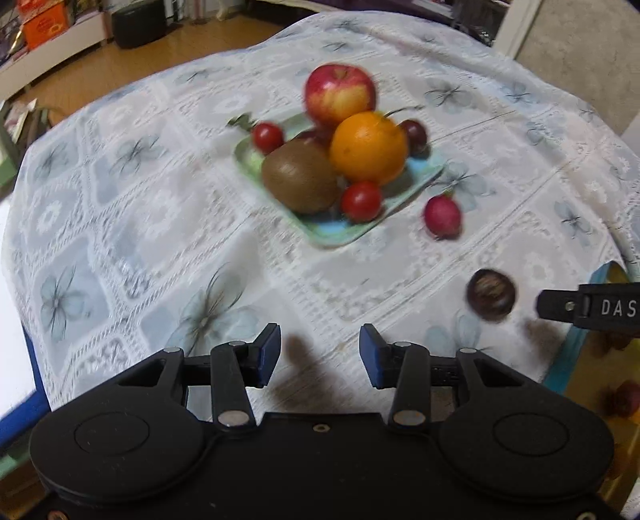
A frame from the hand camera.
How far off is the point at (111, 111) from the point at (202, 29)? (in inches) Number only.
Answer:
71.9
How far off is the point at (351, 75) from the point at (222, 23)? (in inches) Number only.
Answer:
82.4
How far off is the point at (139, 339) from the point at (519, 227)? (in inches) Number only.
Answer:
13.9
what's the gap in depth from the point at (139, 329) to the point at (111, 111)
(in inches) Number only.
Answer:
5.3
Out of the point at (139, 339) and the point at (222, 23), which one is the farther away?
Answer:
point at (222, 23)
